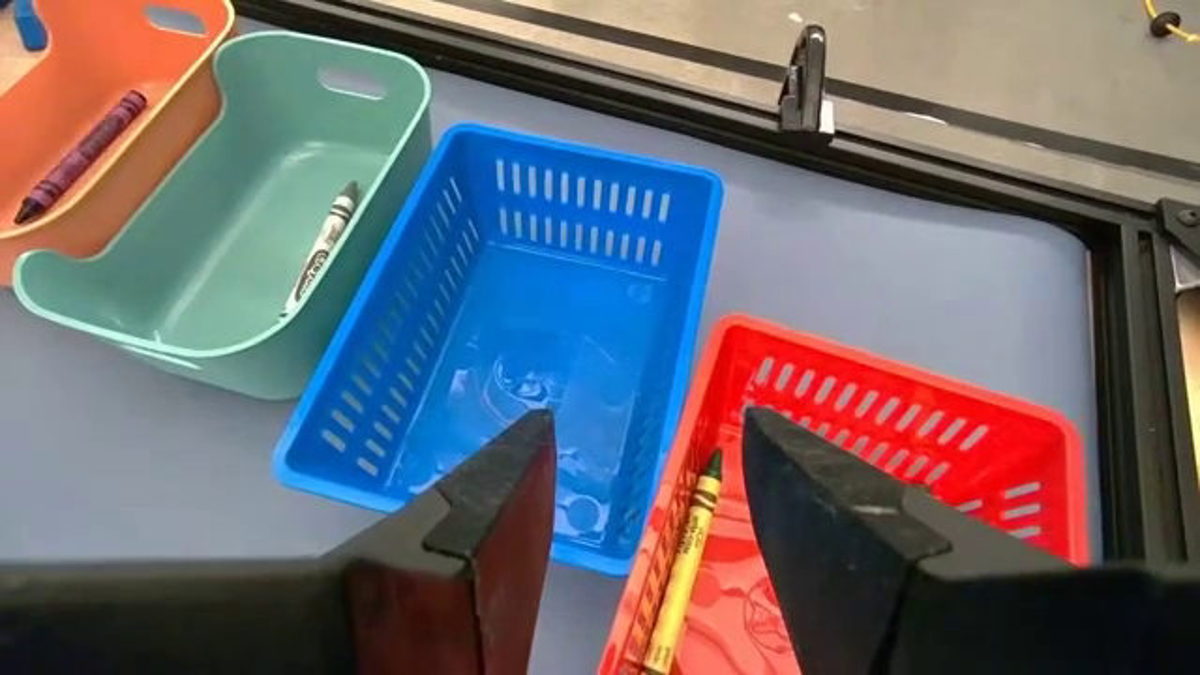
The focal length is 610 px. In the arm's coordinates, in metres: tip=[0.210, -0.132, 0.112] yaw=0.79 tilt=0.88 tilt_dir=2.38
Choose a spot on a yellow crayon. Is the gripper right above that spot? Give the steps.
Yellow crayon: at (689, 552)
Spot straight below the gripper: (643, 525)
Error right in the image ≈ 0.017 m
Error up in the image ≈ 0.001 m
Image right, in the arm's axes = (cos(yaw), sin(yaw)) = (cos(0.79), sin(0.79)) = (0.704, 0.710)
Image up, in the arm's axes = (-sin(yaw), cos(yaw)) = (-0.710, 0.704)
Move = error right · image right + error up · image up = 0.017 · (0.704, 0.710) + 0.001 · (-0.710, 0.704) = (0.011, 0.013) m
Goal = tip + move = (0.210, -0.132) + (0.011, 0.013) = (0.221, -0.119) m
Length of the move = √(0.011² + 0.013²) = 0.017 m
Lined up (within 0.02 m)? 0.017 < 0.02, so yes
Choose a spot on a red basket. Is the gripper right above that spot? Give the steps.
Red basket: at (972, 443)
Spot straight below the gripper: (643, 525)
Error right in the image ≈ 0.110 m
Error up in the image ≈ 0.031 m
Image right, in the arm's axes = (cos(yaw), sin(yaw)) = (cos(0.79), sin(0.79)) = (0.704, 0.710)
Image up, in the arm's axes = (-sin(yaw), cos(yaw)) = (-0.710, 0.704)
Move = error right · image right + error up · image up = 0.110 · (0.704, 0.710) + 0.031 · (-0.710, 0.704) = (0.055, 0.100) m
Goal = tip + move = (0.210, -0.132) + (0.055, 0.100) = (0.265, -0.032) m
Length of the move = √(0.055² + 0.100²) = 0.114 m
Lined up (within 0.02 m)? 0.114 ≥ 0.02, so no
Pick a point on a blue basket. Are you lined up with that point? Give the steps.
Blue basket: at (531, 297)
Spot straight below the gripper: (643, 525)
Error right in the image ≈ -0.043 m
Error up in the image ≈ 0.111 m
Image right, in the arm's axes = (cos(yaw), sin(yaw)) = (cos(0.79), sin(0.79)) = (0.704, 0.710)
Image up, in the arm's axes = (-sin(yaw), cos(yaw)) = (-0.710, 0.704)
Move = error right · image right + error up · image up = -0.043 · (0.704, 0.710) + 0.111 · (-0.710, 0.704) = (-0.109, 0.048) m
Goal = tip + move = (0.210, -0.132) + (-0.109, 0.048) = (0.101, -0.084) m
Length of the move = √((-0.109)² + 0.048²) = 0.119 m
Lined up (within 0.02 m)? 0.119 ≥ 0.02, so no
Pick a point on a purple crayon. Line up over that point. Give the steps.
Purple crayon: at (85, 152)
Spot straight below the gripper: (643, 525)
Error right in the image ≈ -0.263 m
Error up in the image ≈ 0.184 m
Image right, in the arm's axes = (cos(yaw), sin(yaw)) = (cos(0.79), sin(0.79)) = (0.704, 0.710)
Image up, in the arm's axes = (-sin(yaw), cos(yaw)) = (-0.710, 0.704)
Move = error right · image right + error up · image up = -0.263 · (0.704, 0.710) + 0.184 · (-0.710, 0.704) = (-0.316, -0.057) m
Goal = tip + move = (0.210, -0.132) + (-0.316, -0.057) = (-0.106, -0.189) m
Length of the move = √((-0.316)² + (-0.057)²) = 0.321 m
Lined up before moving (within 0.02 m)? 0.321 ≥ 0.02, so no
